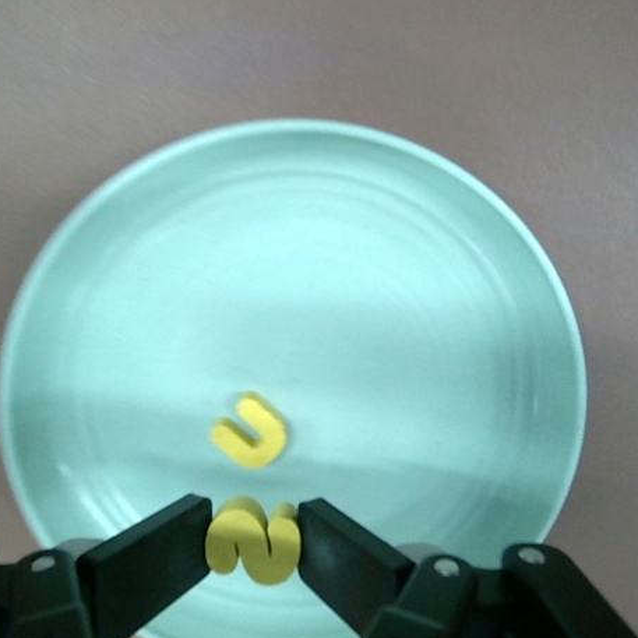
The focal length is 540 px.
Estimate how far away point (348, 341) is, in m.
0.20
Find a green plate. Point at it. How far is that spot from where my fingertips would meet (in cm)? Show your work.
Where the fingertips would meet: pixel (261, 508), depth ≈ 16.4 cm
Green plate: pixel (323, 267), depth ≈ 19.2 cm
Ahead = object depth - fingertip depth = 19.2 - 16.4 = 2.8 cm
Right of the fingertips ≈ 2.0 cm
Down from the fingertips ≈ -7.6 cm
Distance = √(ahead² + right² + down²) = √(2.8² + 2.0² + (-7.6)²) = 8.3 cm
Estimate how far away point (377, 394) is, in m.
0.20
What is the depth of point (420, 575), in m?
0.11
